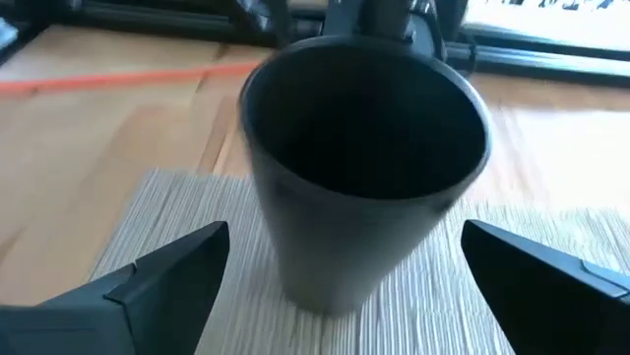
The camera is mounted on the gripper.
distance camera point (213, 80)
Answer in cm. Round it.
31
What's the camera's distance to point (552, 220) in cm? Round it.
24
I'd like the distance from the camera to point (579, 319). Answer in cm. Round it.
6
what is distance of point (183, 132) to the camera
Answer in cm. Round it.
27
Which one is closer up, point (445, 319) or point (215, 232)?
point (215, 232)
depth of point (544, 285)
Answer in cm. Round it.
7
